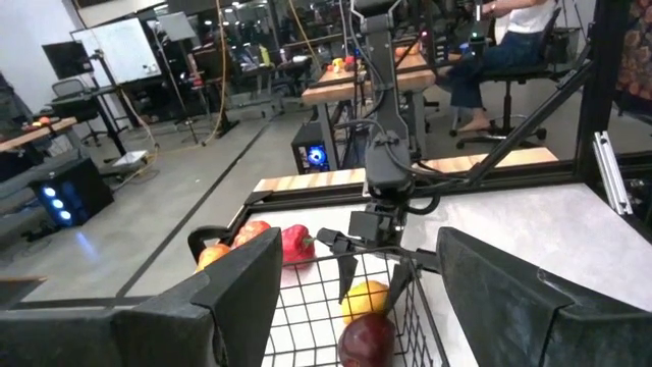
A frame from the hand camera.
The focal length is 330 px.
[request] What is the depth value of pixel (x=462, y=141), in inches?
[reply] The depth of pixel (x=462, y=141) is 104.0 inches.
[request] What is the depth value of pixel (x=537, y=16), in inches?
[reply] The depth of pixel (x=537, y=16) is 82.7 inches.
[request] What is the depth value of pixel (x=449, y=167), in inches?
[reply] The depth of pixel (x=449, y=167) is 31.5 inches.
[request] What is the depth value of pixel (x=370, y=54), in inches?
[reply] The depth of pixel (x=370, y=54) is 18.5 inches.
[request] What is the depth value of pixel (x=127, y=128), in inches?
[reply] The depth of pixel (x=127, y=128) is 182.3 inches.
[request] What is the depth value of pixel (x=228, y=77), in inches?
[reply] The depth of pixel (x=228, y=77) is 148.4 inches.
